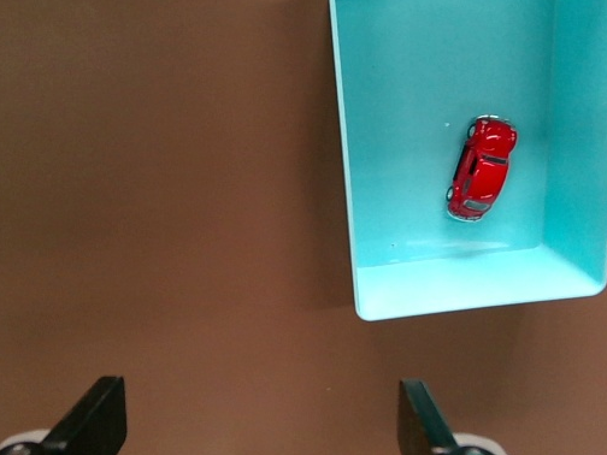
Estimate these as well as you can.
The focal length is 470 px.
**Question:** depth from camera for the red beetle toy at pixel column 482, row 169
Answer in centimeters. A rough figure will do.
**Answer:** 46

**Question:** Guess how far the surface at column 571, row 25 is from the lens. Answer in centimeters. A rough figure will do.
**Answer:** 44

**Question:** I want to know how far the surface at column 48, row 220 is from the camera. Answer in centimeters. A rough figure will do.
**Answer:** 51

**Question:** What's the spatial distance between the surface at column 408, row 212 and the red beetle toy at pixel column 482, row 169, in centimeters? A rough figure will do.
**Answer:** 9

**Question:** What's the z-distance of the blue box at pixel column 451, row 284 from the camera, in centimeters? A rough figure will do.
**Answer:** 48

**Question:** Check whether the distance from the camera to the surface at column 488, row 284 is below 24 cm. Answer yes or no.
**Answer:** no

